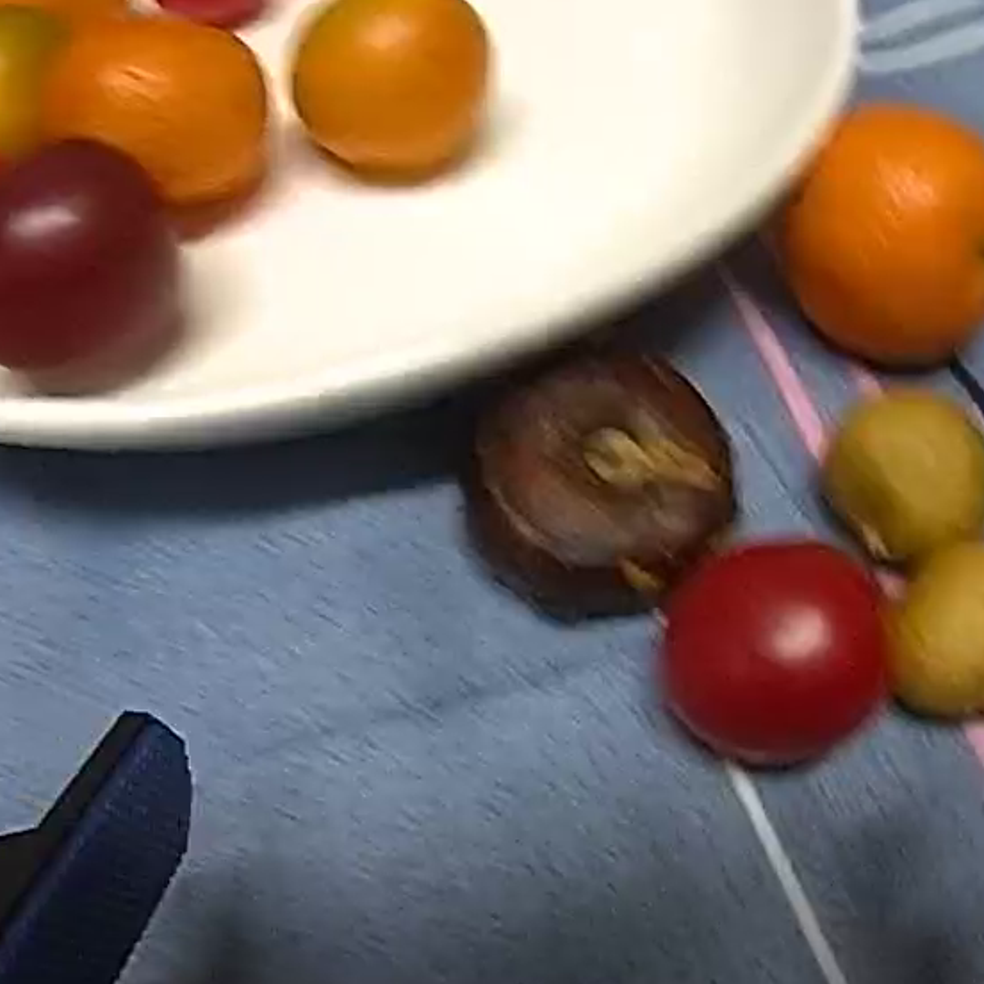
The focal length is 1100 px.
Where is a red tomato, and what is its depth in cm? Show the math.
Location: (772, 649)
Endpoints: (658, 653), (890, 653)
Size in the image = 890 - 658 = 232 px
Real size ≈ 3.1 cm
Depth = focal length × real size / size in the image = 1100 × 3.1 / 232 = 14.7 cm
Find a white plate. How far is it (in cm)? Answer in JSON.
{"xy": [676, 98], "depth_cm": 22.5}
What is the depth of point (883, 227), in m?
0.172
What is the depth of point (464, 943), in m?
0.131
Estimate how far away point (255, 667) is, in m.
0.152
